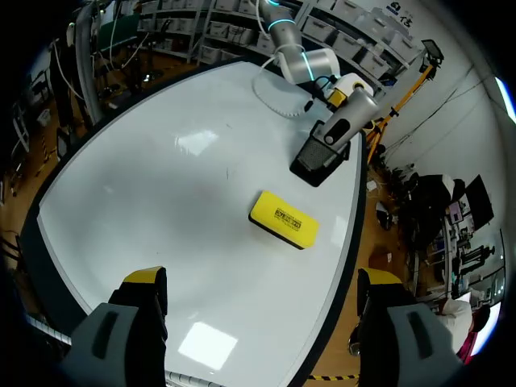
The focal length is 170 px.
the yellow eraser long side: 11.7 cm
